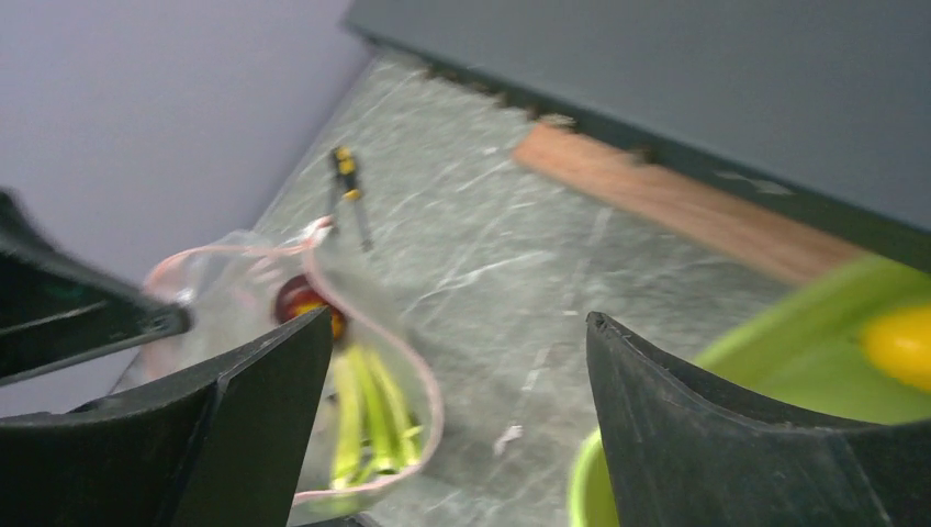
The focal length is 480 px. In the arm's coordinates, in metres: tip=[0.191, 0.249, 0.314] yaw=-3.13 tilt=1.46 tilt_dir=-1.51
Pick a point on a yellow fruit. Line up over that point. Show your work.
Yellow fruit: pixel (897, 334)
Where the gripper would land: (624, 474)
Gap right in the picture ≈ 0.195 m
Gap up in the picture ≈ 0.064 m
Picture right, in the arm's axes = (cos(yaw), sin(yaw)) = (cos(-3.13), sin(-3.13)) = (-1.000, -0.012)
Picture up, in the arm's axes = (-sin(yaw), cos(yaw)) = (0.012, -1.000)
Move = gap right * picture right + gap up * picture up = 0.195 * (-1.000, -0.012) + 0.064 * (0.012, -1.000) = (-0.194, -0.066) m
Target = tip + move = (0.191, 0.249) + (-0.194, -0.066) = (-0.003, 0.183) m
Length of the move = sqrt((-0.194)^2 + (-0.066)^2) = 0.205 m
Lined up to begin with (within 0.02 m)? 0.205 >= 0.02, so no
